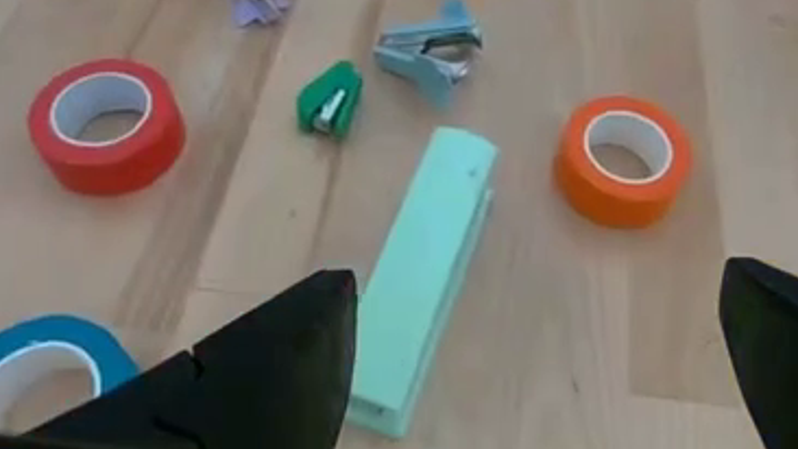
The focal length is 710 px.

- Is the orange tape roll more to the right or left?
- Right
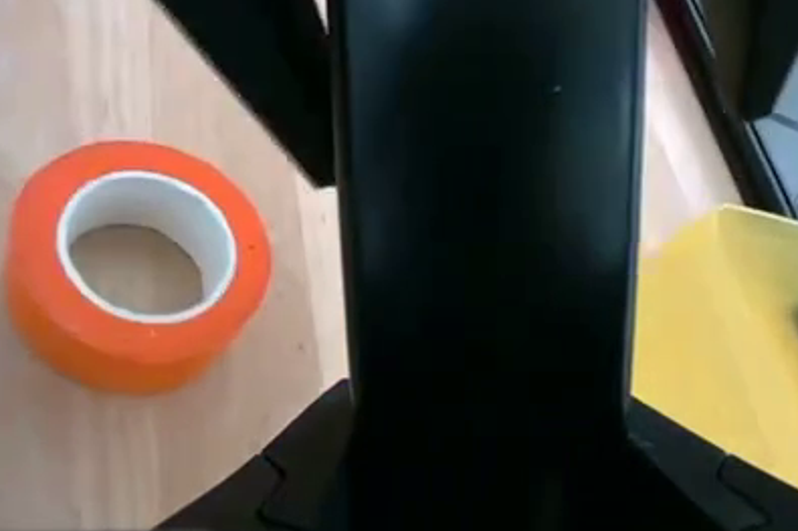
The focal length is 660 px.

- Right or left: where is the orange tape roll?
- Left
